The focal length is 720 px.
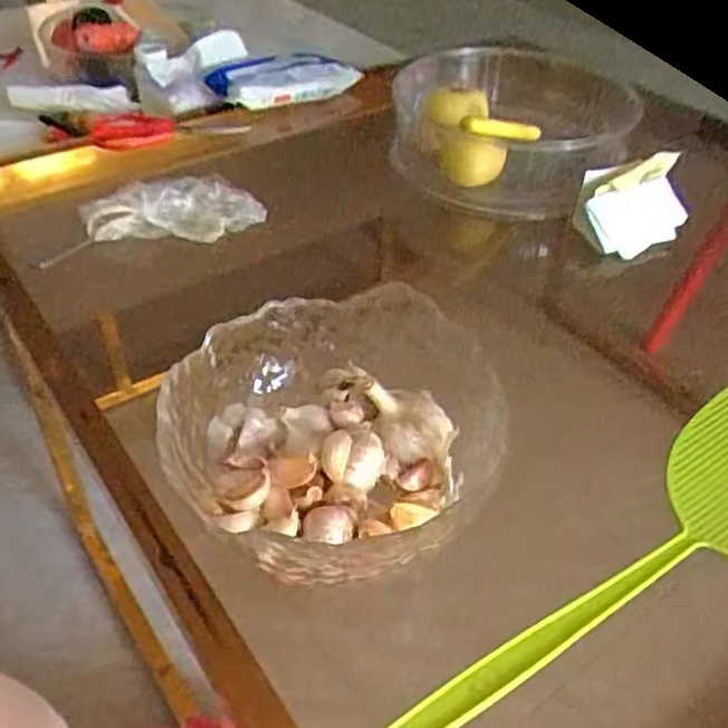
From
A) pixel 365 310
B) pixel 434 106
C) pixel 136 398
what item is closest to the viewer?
pixel 365 310

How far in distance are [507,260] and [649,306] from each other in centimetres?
46.4

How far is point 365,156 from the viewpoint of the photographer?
3.192ft

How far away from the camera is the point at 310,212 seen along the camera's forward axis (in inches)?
41.49

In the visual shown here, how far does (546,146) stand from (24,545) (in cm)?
76.5

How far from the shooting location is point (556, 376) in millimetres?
1139

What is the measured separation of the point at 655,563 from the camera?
0.399 meters

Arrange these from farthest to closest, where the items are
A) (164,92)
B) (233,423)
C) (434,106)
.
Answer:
(164,92)
(434,106)
(233,423)

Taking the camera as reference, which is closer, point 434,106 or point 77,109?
point 434,106

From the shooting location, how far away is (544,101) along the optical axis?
2.715 ft

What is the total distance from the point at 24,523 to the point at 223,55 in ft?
2.122

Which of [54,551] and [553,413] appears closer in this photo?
[54,551]

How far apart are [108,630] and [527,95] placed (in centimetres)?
75.8

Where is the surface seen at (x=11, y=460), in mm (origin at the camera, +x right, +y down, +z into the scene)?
(-480, 132, 984)

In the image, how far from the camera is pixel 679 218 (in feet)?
2.128

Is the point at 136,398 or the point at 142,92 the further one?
the point at 136,398

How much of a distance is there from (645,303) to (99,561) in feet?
2.845

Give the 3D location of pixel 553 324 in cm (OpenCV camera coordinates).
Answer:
(30.1, -6.3, 114.8)

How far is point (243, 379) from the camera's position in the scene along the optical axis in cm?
47.3

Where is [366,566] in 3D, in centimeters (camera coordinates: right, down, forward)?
(0.1, 9.4, 33.6)

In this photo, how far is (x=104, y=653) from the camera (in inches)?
30.68

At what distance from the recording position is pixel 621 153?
2.168ft

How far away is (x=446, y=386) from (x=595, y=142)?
31.7cm
